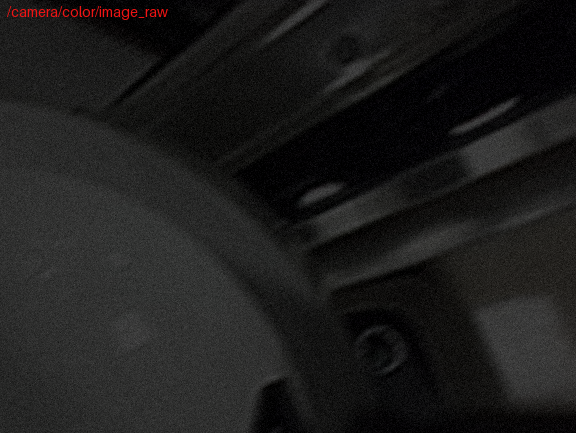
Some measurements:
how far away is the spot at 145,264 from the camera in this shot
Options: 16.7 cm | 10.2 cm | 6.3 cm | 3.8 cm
16.7 cm
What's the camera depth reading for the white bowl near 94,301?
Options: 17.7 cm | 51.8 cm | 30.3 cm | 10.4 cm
17.7 cm
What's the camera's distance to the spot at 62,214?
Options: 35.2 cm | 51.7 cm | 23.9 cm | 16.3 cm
16.3 cm
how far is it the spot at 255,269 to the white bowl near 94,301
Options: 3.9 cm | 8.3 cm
8.3 cm
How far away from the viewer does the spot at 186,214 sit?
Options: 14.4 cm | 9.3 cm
14.4 cm
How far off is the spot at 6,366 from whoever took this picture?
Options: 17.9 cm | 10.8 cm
17.9 cm
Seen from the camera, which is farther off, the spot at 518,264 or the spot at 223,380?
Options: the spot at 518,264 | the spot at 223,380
the spot at 518,264
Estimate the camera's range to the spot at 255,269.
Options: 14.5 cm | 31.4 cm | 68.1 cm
14.5 cm
